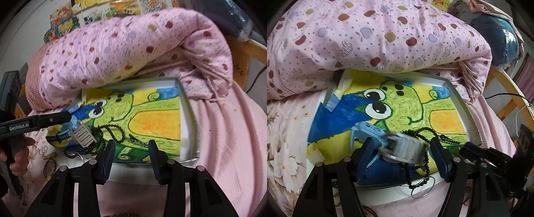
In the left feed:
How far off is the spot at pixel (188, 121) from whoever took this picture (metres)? 0.182 m, roughly.
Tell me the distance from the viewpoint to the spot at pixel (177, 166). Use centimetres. It's 6.9 cm away.
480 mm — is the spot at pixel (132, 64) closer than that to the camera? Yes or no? Yes.
